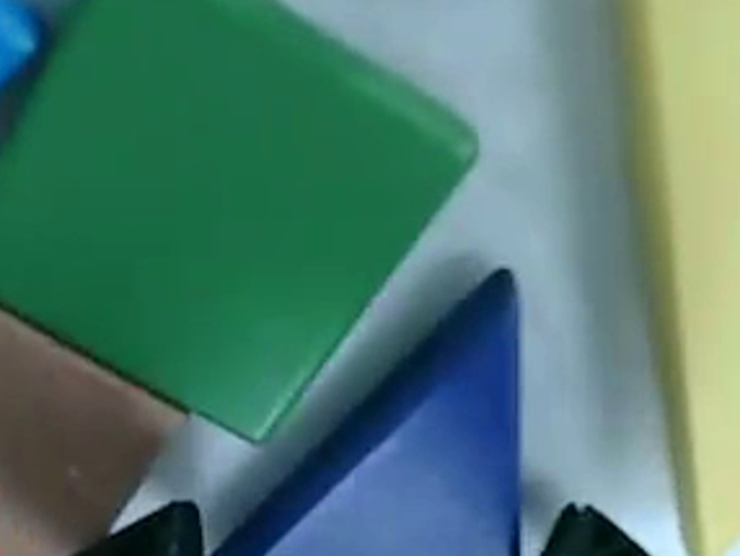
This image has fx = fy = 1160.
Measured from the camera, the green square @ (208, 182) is 109 millimeters away.
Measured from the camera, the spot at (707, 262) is 115 millimeters away.
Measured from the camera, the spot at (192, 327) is 114 millimeters away.
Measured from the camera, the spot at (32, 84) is 115 millimeters away.
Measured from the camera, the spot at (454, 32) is 114 millimeters away.
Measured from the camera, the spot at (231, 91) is 106 millimeters away.
